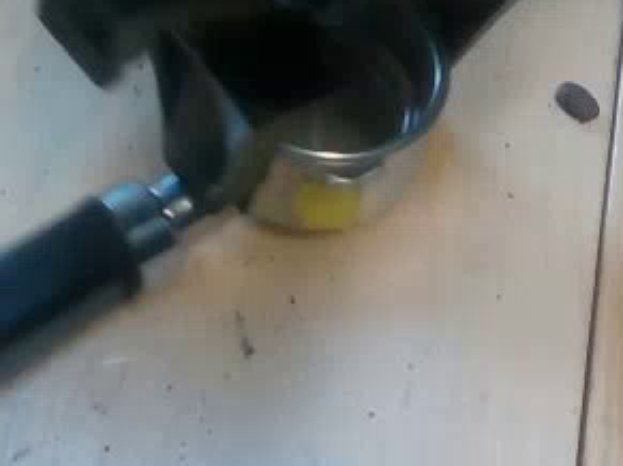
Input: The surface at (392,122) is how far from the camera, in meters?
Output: about 0.305 meters
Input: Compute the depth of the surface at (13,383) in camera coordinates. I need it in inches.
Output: about 11.8 inches
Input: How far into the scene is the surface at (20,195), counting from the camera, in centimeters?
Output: about 32.2 centimeters
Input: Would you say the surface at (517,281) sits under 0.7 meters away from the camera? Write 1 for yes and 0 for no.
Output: 1
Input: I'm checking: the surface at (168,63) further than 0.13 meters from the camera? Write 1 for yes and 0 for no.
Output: 1
